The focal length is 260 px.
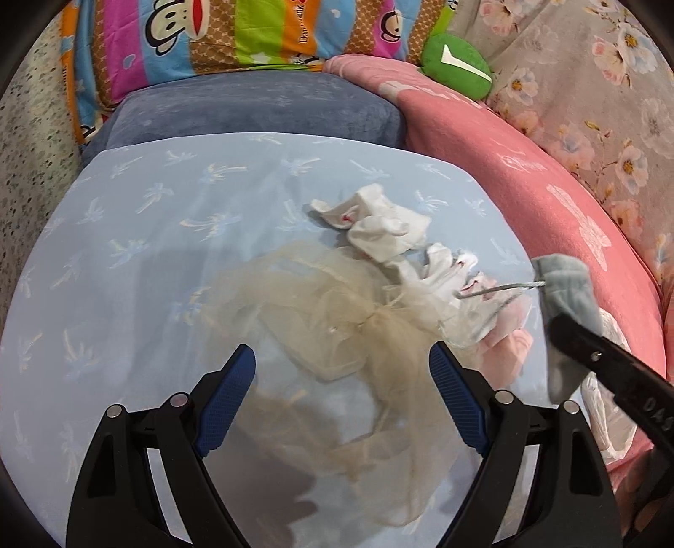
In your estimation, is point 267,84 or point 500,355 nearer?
point 500,355

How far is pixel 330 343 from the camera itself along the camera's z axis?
17.0cm

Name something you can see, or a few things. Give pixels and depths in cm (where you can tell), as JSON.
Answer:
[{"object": "blue cushion", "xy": [261, 110], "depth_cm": 41.5}, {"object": "green plush", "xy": [459, 63]}, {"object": "crumpled cream mesh bag", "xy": [337, 321]}]

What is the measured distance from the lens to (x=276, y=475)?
0.373 ft

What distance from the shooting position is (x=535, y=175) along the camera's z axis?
1.371 feet

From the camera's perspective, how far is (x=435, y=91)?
2.057 ft

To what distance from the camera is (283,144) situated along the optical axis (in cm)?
31.1

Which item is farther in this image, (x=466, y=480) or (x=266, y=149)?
(x=266, y=149)

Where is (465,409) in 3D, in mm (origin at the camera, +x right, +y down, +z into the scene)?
(42, 46, 73)

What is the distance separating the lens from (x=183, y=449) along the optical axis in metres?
0.05

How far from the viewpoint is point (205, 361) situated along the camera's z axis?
14.4cm

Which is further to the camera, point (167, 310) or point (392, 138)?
point (392, 138)

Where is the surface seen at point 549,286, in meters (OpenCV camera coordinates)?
(0.121, 0.006, 0.116)

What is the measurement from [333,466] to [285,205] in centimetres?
22.2

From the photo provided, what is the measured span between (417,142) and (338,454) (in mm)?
667

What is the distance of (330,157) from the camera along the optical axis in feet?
1.02

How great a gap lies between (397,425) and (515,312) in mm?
163

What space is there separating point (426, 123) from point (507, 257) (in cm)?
42.0
